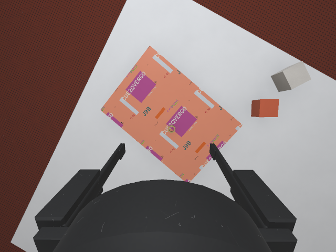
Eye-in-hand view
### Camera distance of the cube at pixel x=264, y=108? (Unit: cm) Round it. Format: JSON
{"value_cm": 25}

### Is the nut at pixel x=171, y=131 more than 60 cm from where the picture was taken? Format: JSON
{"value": false}

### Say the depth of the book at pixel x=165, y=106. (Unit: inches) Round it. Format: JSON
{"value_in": 11}

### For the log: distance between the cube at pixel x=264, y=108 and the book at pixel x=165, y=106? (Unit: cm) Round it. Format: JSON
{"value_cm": 16}

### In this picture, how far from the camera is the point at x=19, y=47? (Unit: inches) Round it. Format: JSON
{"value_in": 40}

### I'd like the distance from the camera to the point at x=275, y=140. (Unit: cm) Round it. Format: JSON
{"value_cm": 28}

